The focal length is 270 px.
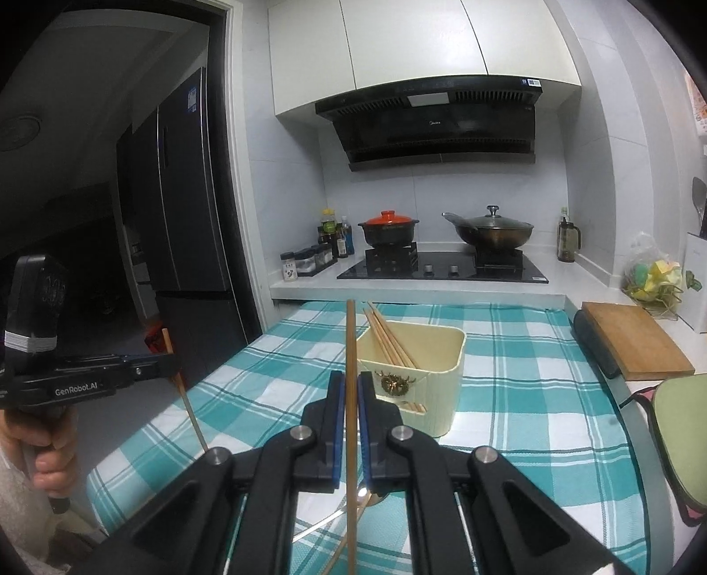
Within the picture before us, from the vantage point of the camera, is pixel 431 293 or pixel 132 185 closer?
pixel 431 293

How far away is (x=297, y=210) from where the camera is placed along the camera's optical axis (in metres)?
1.168

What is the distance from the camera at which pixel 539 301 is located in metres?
0.649

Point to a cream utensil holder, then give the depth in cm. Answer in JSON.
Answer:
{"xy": [413, 371], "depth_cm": 32.0}

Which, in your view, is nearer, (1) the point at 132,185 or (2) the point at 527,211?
(2) the point at 527,211

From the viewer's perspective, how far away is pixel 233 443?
1.177ft

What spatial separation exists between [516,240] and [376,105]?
72.6cm

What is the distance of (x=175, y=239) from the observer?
1111 millimetres

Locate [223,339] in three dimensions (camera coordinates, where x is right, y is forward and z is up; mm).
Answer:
(-607, 1155, -235)

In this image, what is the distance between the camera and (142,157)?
1.061 metres

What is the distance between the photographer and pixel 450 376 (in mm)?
309

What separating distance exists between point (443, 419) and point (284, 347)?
0.449 metres

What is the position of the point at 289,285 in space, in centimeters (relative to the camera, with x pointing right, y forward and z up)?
(-23.4, 99.0, 0.8)

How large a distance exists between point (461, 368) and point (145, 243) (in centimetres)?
169.9

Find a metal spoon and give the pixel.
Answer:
(362, 492)

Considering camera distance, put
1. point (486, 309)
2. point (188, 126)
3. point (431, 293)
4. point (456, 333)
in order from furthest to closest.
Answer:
point (188, 126)
point (431, 293)
point (486, 309)
point (456, 333)

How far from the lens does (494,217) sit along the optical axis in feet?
2.940

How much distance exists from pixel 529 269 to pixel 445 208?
521 millimetres

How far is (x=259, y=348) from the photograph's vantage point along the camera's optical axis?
0.667 metres

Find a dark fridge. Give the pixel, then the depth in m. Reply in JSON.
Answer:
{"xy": [184, 199], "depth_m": 0.997}

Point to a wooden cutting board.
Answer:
(633, 341)
